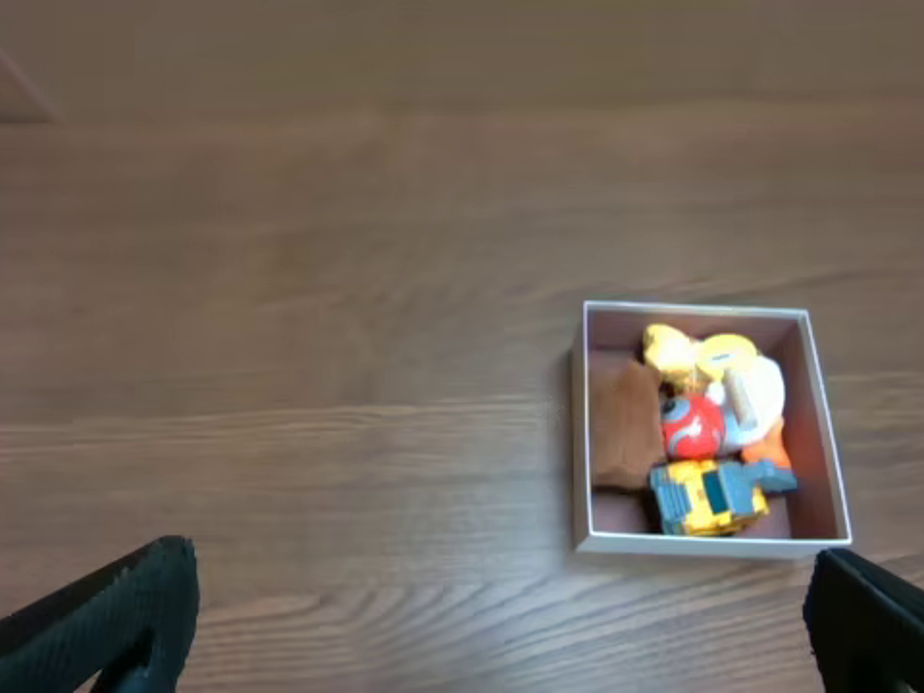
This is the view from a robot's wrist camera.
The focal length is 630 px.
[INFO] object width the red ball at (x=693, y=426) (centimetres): 5.0
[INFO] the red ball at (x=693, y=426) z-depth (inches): 19.6
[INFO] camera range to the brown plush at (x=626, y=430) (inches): 19.1
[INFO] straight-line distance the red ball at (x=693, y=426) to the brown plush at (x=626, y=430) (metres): 0.058
